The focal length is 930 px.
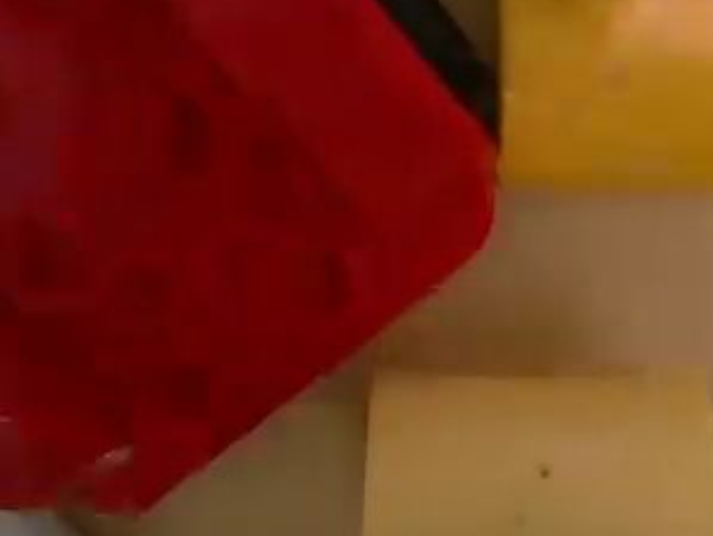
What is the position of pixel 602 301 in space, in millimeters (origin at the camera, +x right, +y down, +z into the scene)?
(29, 4, 106)

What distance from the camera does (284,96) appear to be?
75 mm

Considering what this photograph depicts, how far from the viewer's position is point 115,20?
3.00 inches

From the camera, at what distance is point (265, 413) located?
0.290 ft

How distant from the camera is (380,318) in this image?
8.5 centimetres

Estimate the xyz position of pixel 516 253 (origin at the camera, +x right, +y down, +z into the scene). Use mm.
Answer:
(18, -2, 106)

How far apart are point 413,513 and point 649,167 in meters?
0.039

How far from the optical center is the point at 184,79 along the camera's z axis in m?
0.076

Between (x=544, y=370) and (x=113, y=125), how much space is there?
0.185 ft

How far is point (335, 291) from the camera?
0.268ft

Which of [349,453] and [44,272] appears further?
[349,453]

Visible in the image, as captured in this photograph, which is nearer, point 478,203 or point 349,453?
point 478,203

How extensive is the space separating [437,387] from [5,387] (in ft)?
0.124

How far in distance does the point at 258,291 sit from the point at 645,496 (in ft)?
0.124

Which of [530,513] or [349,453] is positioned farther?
[349,453]

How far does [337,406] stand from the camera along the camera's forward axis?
0.112m

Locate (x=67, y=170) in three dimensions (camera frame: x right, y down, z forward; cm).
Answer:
(-2.3, -0.8, 8.0)

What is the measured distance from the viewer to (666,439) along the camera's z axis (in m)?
0.081

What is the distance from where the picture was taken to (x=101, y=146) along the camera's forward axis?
3.12 inches

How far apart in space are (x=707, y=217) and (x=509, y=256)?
23 mm
